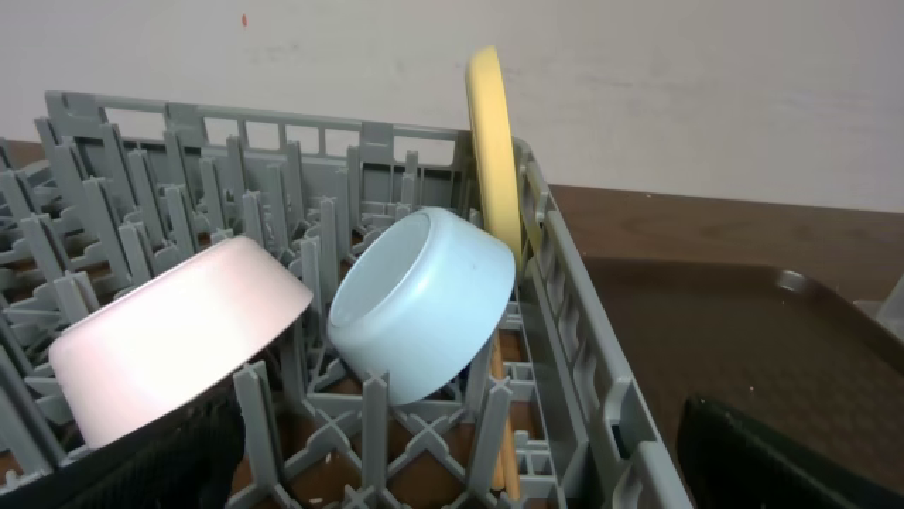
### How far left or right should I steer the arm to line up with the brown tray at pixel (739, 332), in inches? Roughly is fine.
Seen from the wrist camera, the brown tray at pixel (739, 332) is offset from the fingertips by 10 in right.

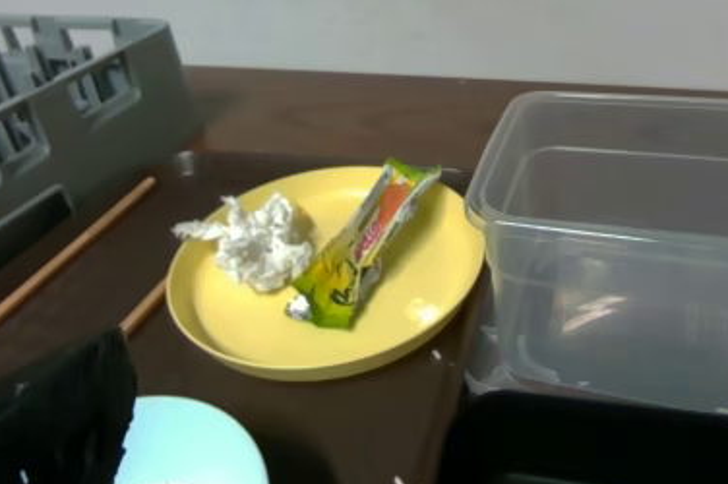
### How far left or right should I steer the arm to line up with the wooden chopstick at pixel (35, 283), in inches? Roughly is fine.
Seen from the wrist camera, the wooden chopstick at pixel (35, 283) is offset from the fingertips by 10 in left.

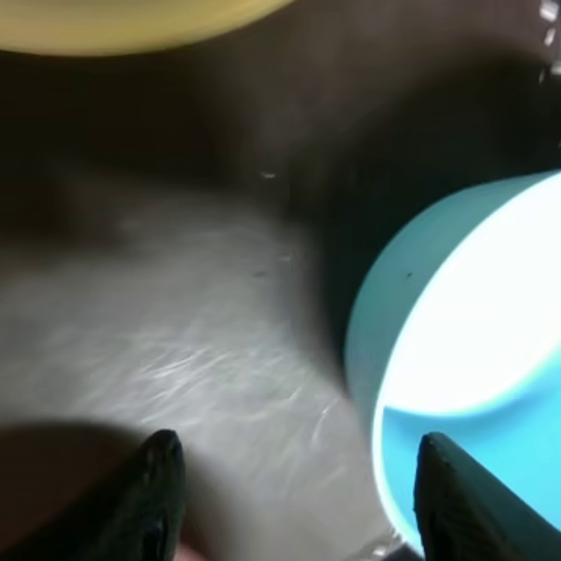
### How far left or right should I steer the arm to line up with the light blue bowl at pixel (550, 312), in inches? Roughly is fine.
Seen from the wrist camera, the light blue bowl at pixel (550, 312) is offset from the fingertips by 4 in right.

